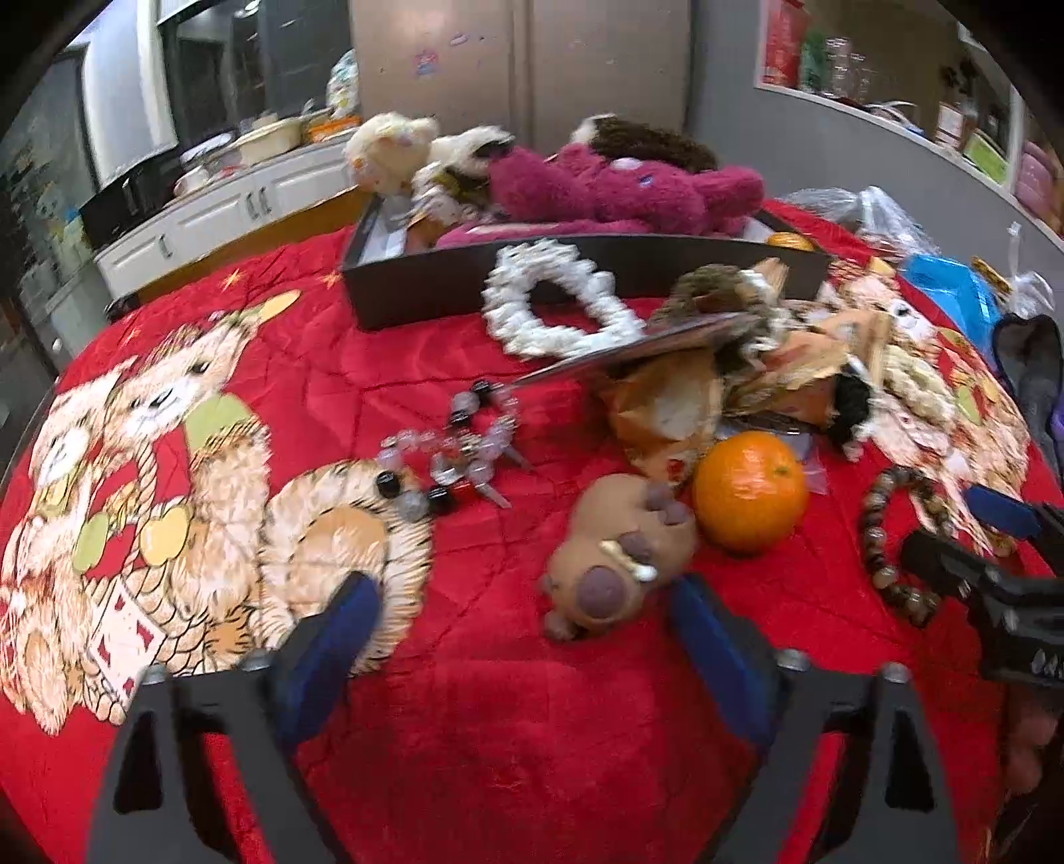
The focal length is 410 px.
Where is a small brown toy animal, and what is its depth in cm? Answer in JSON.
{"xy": [616, 565], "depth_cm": 9.5}
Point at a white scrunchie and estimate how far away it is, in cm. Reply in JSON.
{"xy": [559, 306], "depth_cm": 19.4}
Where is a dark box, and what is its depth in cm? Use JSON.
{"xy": [426, 293], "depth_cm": 18.7}
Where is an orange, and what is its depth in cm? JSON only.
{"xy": [750, 490], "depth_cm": 10.4}
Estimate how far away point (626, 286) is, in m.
0.203
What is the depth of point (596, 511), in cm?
10.4
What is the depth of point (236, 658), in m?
0.096
